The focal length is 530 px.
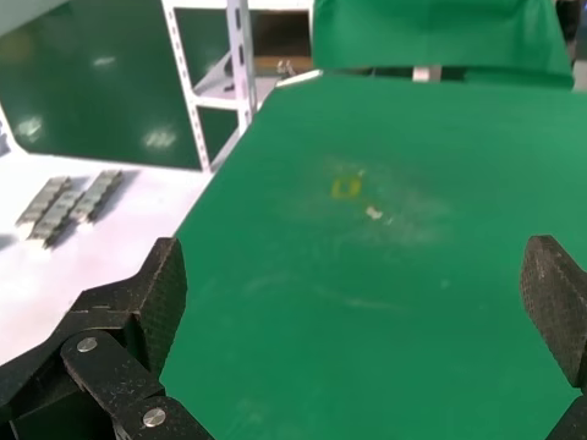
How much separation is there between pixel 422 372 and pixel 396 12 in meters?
1.074

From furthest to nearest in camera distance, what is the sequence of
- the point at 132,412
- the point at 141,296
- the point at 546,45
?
the point at 546,45 → the point at 141,296 → the point at 132,412

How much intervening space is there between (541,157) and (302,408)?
441mm

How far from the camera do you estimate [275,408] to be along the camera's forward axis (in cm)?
40.9

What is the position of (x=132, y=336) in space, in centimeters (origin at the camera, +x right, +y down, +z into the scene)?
(-3.5, 2.6, 11.8)

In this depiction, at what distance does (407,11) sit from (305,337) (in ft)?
3.470

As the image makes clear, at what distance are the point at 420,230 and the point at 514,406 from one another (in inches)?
8.22

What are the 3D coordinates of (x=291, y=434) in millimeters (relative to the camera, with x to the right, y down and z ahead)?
(-1, 158, 392)

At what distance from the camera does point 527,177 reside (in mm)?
615

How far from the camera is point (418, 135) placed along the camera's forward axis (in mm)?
694

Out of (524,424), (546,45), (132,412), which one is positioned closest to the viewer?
(132,412)

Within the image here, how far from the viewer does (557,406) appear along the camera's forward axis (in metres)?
0.399

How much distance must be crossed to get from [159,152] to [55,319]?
181.7cm

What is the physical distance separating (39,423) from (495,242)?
50.8 centimetres

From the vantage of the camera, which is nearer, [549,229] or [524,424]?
[524,424]

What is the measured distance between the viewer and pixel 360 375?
429mm

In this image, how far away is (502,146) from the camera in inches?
26.22

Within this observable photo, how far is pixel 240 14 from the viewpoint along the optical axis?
2.205ft

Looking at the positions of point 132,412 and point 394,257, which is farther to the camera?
point 394,257

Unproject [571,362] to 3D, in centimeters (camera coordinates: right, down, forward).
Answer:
(6.7, 3.4, 12.5)

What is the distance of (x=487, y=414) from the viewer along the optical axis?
0.397m

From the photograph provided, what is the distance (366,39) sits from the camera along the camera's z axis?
1.329 metres
